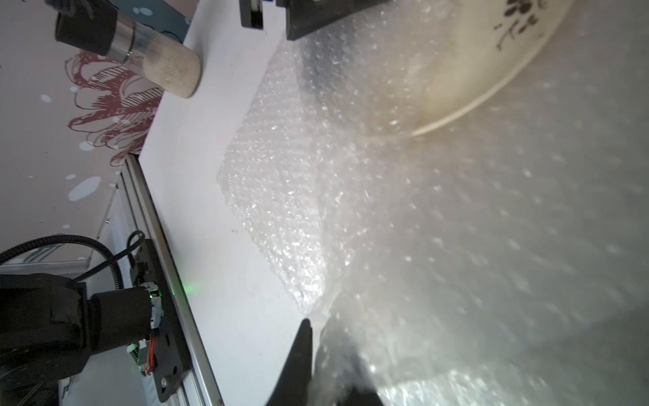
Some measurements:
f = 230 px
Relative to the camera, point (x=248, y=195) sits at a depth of 9 inches.
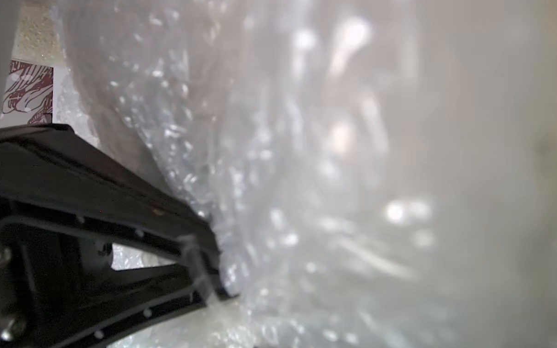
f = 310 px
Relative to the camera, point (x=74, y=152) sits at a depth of 4 inches.
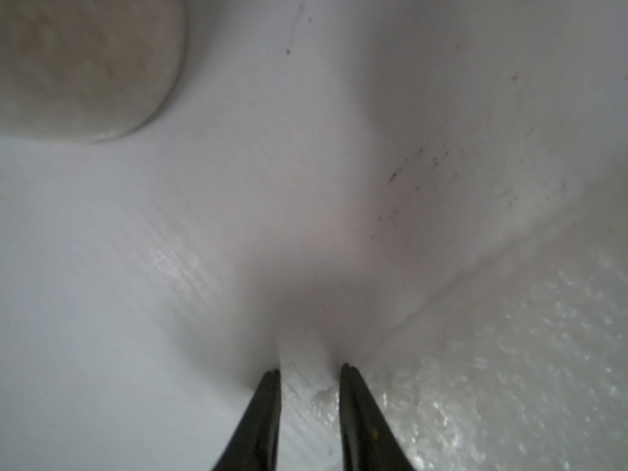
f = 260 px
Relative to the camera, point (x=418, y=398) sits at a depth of 4 inches.
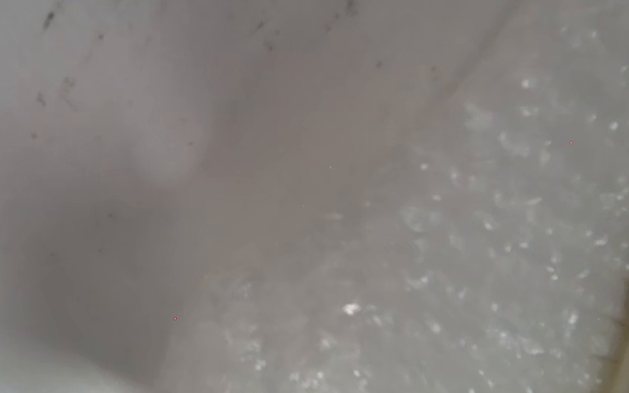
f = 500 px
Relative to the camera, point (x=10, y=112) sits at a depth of 3 inches.
